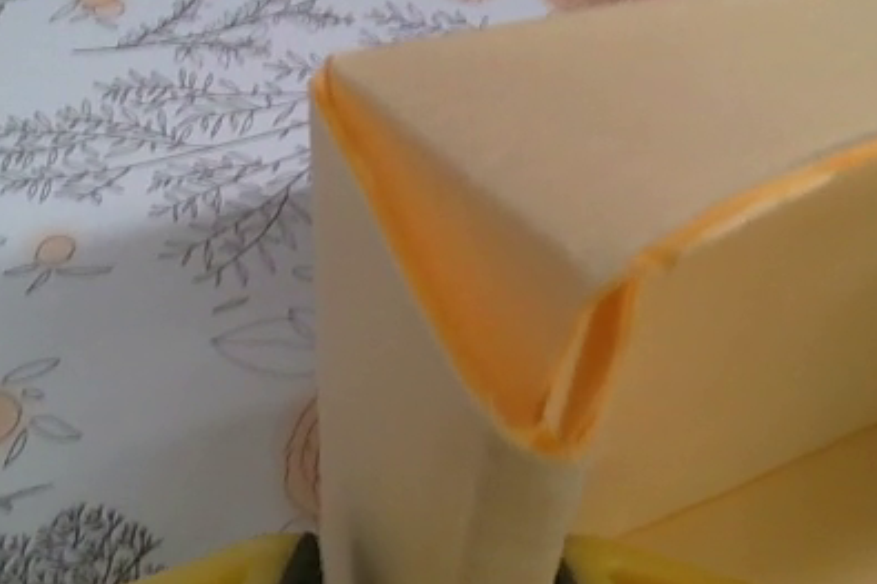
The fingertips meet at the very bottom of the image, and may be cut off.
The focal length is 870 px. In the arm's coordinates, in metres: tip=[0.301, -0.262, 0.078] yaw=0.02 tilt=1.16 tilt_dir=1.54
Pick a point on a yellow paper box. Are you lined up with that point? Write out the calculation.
Yellow paper box: at (727, 278)
Spot straight below the gripper: (428, 573)
Offset right in the picture ≈ 0.045 m
Offset up in the picture ≈ 0.045 m
Picture right, in the arm's axes = (cos(yaw), sin(yaw)) = (cos(0.02), sin(0.02)) = (1.000, 0.020)
Picture up, in the arm's axes = (-sin(yaw), cos(yaw)) = (-0.020, 1.000)
Move = offset right × picture right + offset up × picture up = 0.045 × (1.000, 0.020) + 0.045 × (-0.020, 1.000) = (0.044, 0.046) m
Target = tip + move = (0.301, -0.262) + (0.044, 0.046) = (0.345, -0.216) m
Length of the move = √(0.044² + 0.046²) = 0.064 m
Lined up (within 0.02 m)? 0.064 ≥ 0.02, so no
